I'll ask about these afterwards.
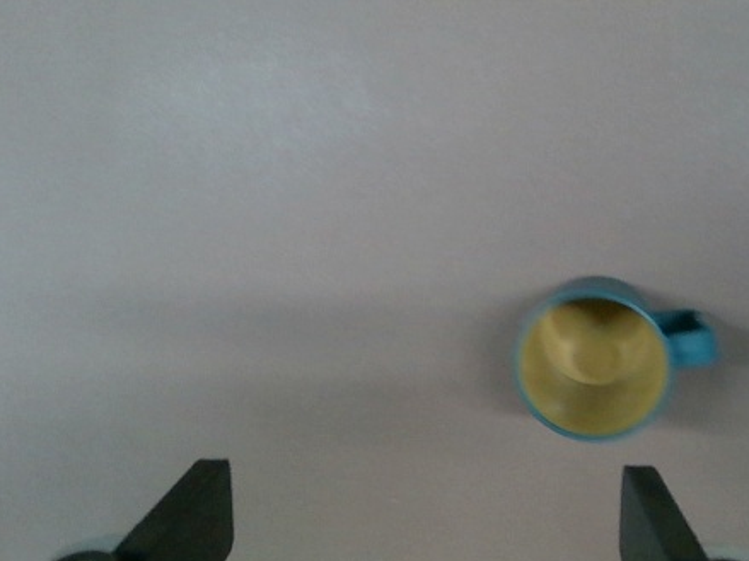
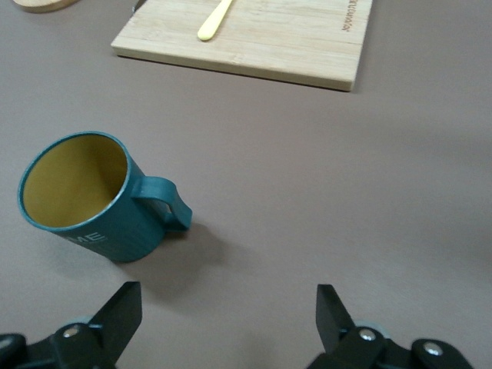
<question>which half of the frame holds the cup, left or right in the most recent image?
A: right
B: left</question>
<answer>B</answer>
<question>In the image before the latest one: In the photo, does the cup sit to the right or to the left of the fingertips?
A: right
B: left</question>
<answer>A</answer>
